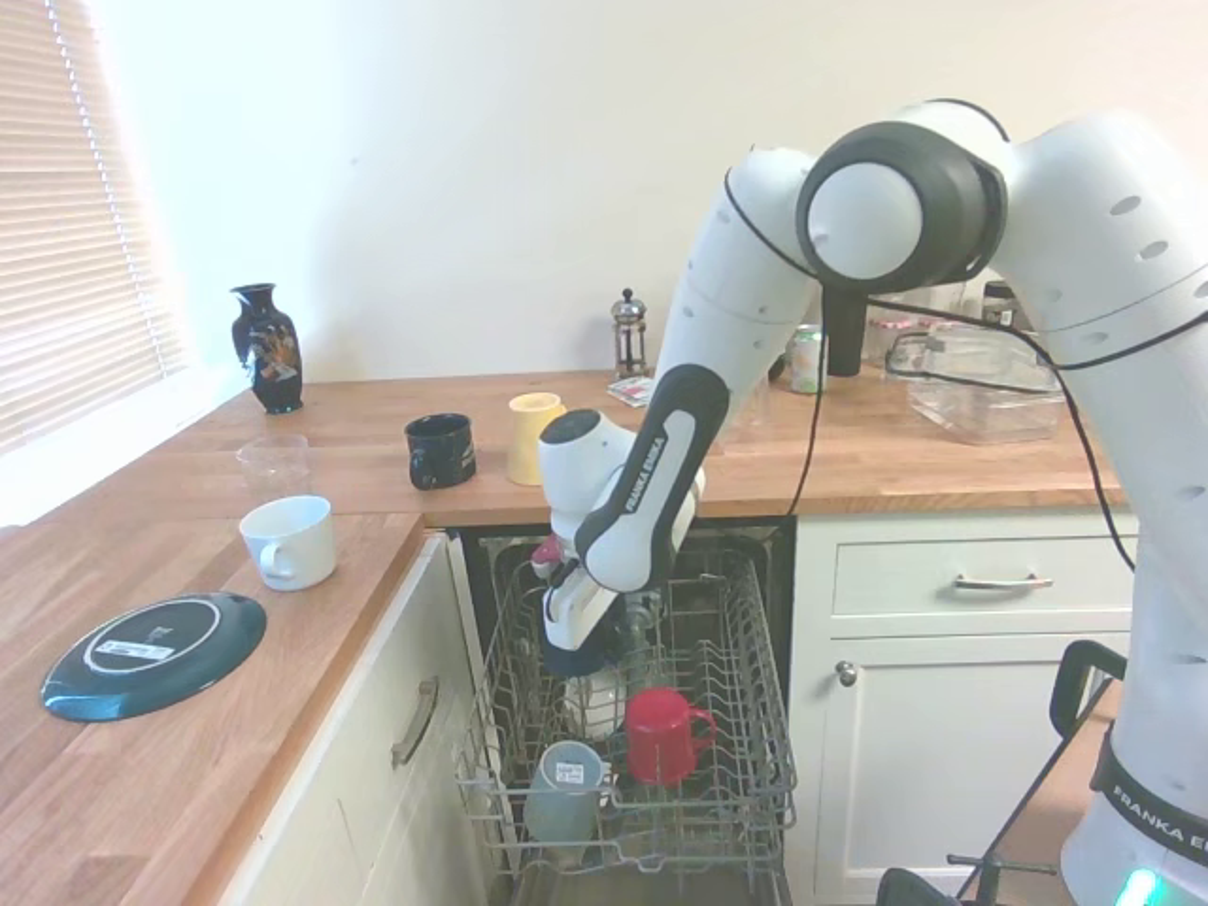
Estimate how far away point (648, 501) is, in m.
0.687
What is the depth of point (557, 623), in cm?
84.7
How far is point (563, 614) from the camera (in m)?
0.837
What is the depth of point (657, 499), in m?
0.685
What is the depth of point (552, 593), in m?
0.829
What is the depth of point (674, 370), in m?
0.647
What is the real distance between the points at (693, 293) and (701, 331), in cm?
3.4
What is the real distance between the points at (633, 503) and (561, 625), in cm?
22.6
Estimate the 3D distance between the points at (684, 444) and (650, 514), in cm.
7.9
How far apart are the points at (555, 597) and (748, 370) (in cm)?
35.1
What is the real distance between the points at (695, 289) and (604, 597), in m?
0.417
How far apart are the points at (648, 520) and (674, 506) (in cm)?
2.9
